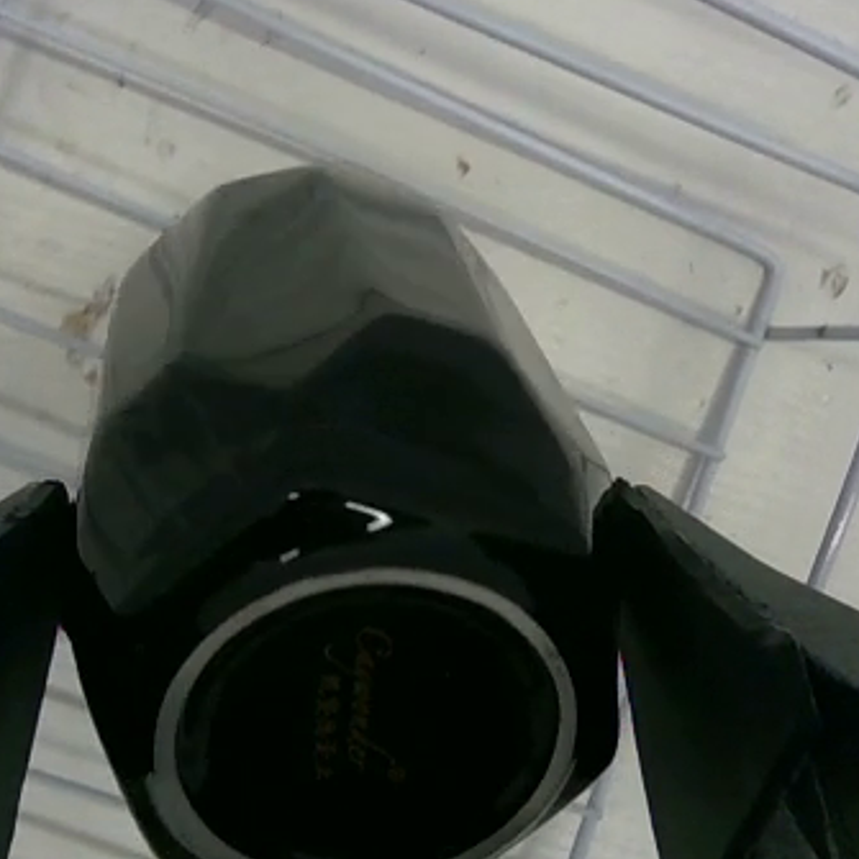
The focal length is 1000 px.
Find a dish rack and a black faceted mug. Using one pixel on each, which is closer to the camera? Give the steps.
Dish rack: pixel (673, 439), depth ≈ 24.5 cm
Black faceted mug: pixel (342, 647), depth ≈ 11.0 cm
Comparison: 11.0 < 24.5
Closer: black faceted mug
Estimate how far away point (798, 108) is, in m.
0.250
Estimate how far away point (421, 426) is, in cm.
12.2
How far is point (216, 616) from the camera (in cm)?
10.6
